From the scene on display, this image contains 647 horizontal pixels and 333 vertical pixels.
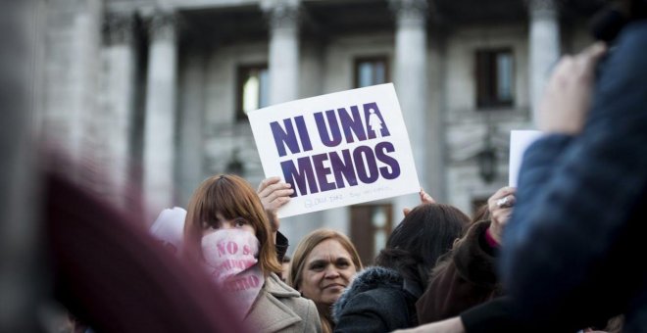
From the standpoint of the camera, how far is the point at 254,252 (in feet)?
13.5

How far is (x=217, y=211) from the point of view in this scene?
13.5 ft

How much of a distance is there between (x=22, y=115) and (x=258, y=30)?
29.7 metres

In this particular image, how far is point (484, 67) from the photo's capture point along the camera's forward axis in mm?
28812

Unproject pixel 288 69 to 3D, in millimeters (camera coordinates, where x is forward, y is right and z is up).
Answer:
(28125, -954, 2673)

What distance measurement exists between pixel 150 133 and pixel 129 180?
27.9m

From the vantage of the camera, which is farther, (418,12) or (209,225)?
(418,12)

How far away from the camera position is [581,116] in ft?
6.18

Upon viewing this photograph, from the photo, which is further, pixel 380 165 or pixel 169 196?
pixel 380 165

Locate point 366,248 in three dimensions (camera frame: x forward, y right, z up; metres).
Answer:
(27.95, 1.16, -2.23)

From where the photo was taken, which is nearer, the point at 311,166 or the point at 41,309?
the point at 41,309

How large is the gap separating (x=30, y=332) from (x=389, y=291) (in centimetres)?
286

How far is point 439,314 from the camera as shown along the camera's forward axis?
127 inches

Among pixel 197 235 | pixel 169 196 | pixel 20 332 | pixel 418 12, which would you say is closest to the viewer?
pixel 20 332

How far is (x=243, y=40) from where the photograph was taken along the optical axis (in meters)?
30.8

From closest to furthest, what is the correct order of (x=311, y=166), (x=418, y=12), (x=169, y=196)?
1. (x=169, y=196)
2. (x=311, y=166)
3. (x=418, y=12)

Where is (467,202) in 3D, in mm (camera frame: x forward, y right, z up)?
(28375, 3971, -989)

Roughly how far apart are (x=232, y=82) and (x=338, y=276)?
24877 millimetres

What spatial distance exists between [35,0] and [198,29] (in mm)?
29904

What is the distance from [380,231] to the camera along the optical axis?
28.4m

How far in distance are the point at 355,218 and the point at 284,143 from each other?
75.9ft

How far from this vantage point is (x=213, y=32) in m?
30.8

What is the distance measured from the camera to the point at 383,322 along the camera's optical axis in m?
3.84
